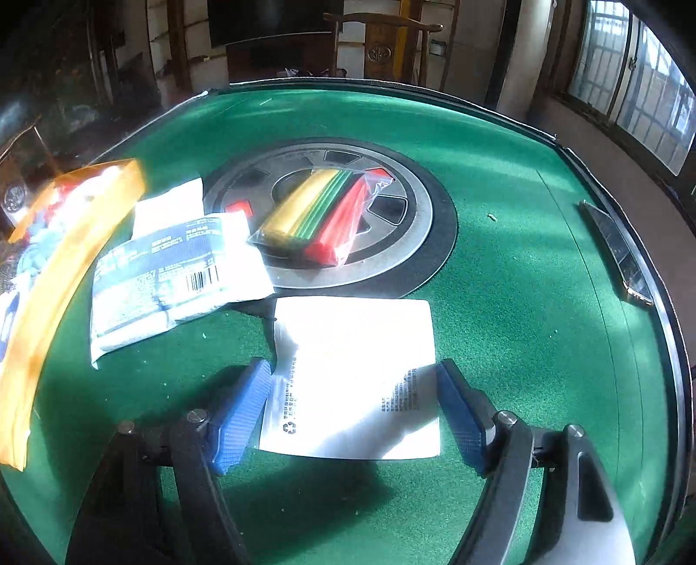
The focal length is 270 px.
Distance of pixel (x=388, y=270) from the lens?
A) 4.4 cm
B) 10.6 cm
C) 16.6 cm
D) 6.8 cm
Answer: C
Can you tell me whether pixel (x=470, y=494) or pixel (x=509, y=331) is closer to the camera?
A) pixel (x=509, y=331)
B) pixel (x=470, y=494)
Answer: B
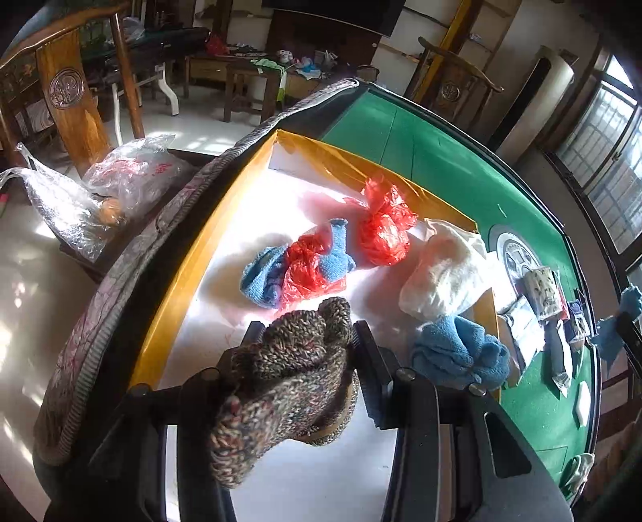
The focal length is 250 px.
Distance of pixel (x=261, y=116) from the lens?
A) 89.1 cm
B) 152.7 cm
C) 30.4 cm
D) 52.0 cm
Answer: B
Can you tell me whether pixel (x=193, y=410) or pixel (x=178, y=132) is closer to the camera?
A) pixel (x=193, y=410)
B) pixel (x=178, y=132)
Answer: A
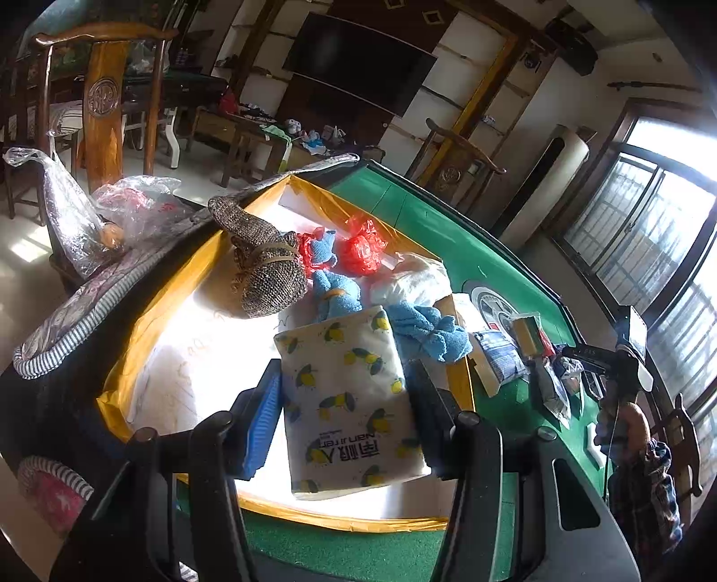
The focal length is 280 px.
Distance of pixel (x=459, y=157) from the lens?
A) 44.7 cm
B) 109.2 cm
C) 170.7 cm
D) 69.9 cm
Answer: B
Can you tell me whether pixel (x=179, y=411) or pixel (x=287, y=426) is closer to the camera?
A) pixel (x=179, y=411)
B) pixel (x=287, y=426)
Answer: B
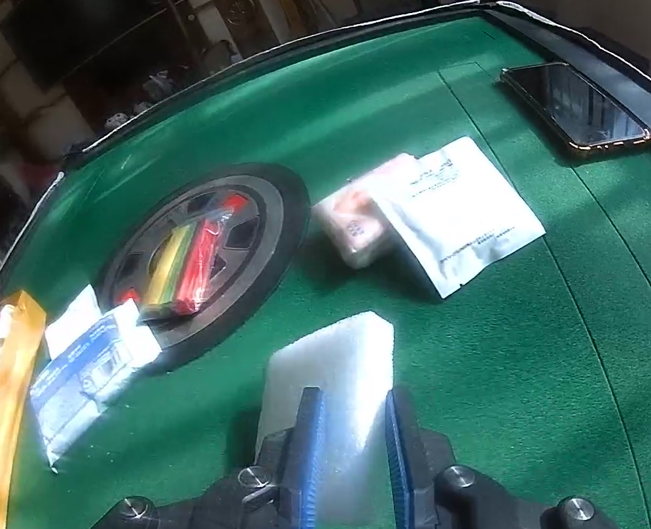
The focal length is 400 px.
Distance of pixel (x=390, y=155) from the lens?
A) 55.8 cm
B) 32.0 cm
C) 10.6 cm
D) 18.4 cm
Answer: B
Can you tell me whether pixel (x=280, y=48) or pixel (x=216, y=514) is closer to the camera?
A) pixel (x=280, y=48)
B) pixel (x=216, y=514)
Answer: B
